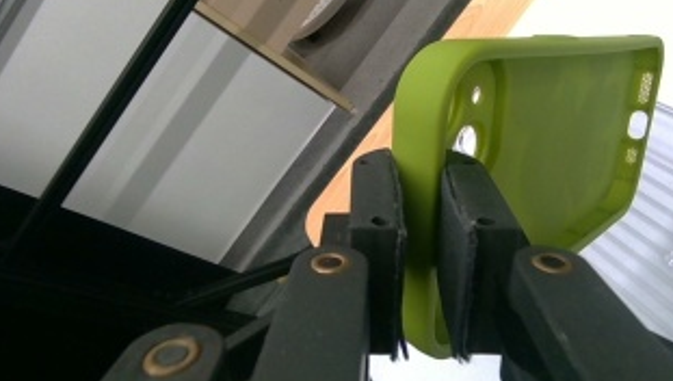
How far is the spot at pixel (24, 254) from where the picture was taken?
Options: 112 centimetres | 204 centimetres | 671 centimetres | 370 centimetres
112 centimetres
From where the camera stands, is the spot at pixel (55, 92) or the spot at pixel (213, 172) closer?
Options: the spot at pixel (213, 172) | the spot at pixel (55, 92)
the spot at pixel (55, 92)
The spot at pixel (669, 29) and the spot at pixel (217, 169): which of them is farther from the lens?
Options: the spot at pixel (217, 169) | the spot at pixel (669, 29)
the spot at pixel (217, 169)
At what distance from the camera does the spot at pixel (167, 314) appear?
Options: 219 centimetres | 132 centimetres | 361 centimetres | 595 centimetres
132 centimetres
